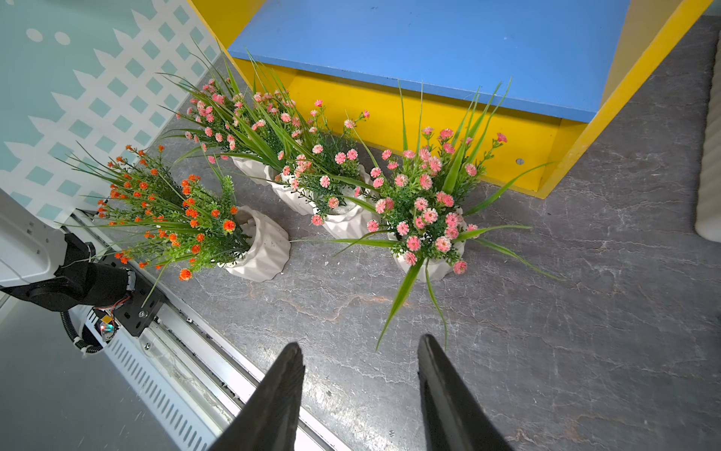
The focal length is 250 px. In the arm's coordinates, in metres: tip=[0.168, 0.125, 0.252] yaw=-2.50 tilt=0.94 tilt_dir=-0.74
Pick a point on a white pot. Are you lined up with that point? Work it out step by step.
White pot: pixel (261, 262)
Where the gripper would land if it went straight down: (405, 355)
Offset right in the picture ≈ -0.183 m
Offset up in the picture ≈ 0.106 m
Picture right, in the arm's axes = (cos(yaw), sin(yaw)) = (cos(-2.50), sin(-2.50)) = (-0.801, -0.598)
Picture up, in the arm's axes = (-sin(yaw), cos(yaw)) = (0.598, -0.801)
Move = offset right × picture right + offset up × picture up = -0.183 × (-0.801, -0.598) + 0.106 × (0.598, -0.801) = (0.210, 0.025) m
New position = tip + move = (0.168, 0.125) + (0.210, 0.025) = (0.378, 0.150) m
Length of the move = √(0.210² + 0.025²) = 0.211 m
Lined up (within 0.02 m)? 0.211 ≥ 0.02, so no
